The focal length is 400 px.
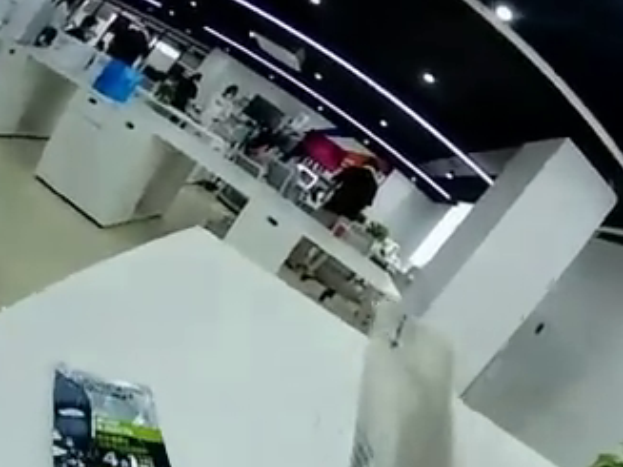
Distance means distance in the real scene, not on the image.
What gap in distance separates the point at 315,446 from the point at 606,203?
312.1 cm

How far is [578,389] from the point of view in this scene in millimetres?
2436

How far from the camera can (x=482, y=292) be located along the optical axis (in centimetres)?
267.8

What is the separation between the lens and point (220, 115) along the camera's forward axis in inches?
223.13

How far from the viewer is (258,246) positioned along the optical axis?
2.437 metres

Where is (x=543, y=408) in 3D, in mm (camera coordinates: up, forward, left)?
(-1341, 2606, -1858)

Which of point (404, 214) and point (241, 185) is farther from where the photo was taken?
point (404, 214)

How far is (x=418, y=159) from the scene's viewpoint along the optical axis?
18.943 feet

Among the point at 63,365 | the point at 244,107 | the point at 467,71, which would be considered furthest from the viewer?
the point at 244,107

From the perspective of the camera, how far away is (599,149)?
8.600 ft

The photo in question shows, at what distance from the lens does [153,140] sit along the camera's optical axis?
2.418m

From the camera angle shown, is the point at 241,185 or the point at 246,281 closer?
the point at 246,281

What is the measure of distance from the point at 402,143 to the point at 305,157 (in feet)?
5.205

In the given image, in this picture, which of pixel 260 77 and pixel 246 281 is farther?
pixel 260 77

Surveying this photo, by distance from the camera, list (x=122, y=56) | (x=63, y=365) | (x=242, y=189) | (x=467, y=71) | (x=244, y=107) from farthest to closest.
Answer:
(x=244, y=107), (x=122, y=56), (x=467, y=71), (x=242, y=189), (x=63, y=365)

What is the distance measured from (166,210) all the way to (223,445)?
11.390ft

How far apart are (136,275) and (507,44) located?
3.020 metres

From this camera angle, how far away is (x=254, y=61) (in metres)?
5.743

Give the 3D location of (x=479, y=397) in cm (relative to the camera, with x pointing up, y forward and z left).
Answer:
(-153.3, 337.1, -159.7)

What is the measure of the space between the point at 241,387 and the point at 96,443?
0.260 metres

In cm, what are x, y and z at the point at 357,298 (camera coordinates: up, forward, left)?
(-59.9, 367.4, -42.3)

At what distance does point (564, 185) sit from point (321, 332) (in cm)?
251.2

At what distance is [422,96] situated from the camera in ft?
14.853
